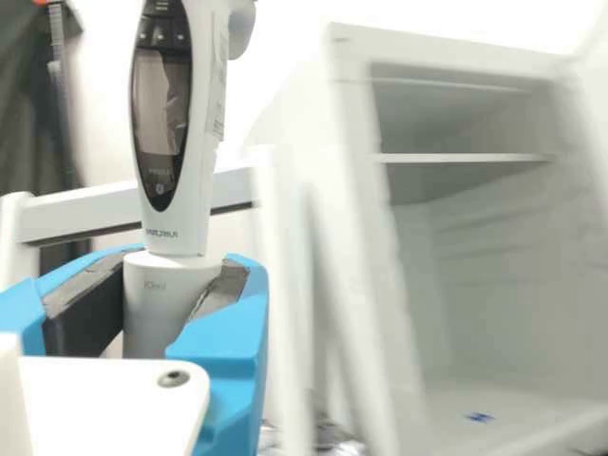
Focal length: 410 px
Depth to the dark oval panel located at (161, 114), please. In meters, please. 0.106 m
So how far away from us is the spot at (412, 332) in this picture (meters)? 0.635 m
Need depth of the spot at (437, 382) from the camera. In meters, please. 0.575 m
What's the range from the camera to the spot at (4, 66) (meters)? 1.219 m
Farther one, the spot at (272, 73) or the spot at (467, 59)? the spot at (272, 73)
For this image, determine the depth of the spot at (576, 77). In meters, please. 0.456 m
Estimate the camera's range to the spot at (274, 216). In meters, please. 0.383 m
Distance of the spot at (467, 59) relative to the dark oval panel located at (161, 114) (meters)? 0.401 m
